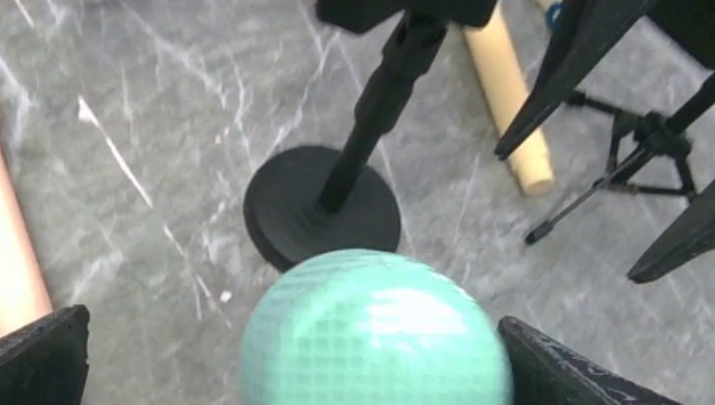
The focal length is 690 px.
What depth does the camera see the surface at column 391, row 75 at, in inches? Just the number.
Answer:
14
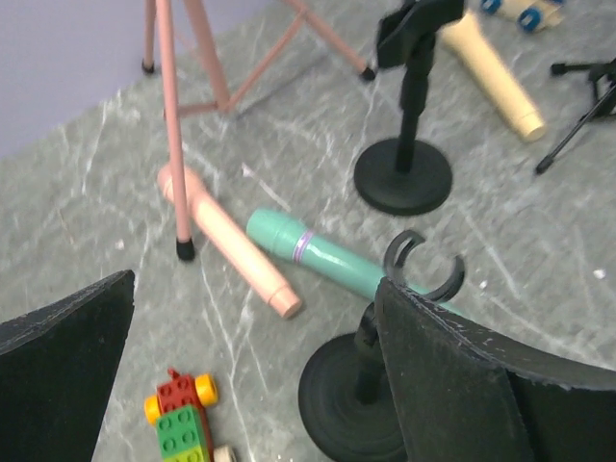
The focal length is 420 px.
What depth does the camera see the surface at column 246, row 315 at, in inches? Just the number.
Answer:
17
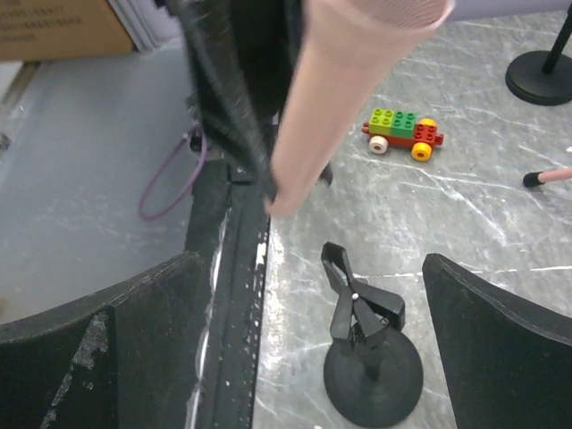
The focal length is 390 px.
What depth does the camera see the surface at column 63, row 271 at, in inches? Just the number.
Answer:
23
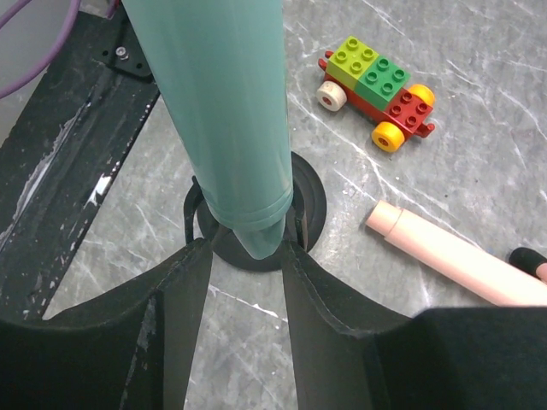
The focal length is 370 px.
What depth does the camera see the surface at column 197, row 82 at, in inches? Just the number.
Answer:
4
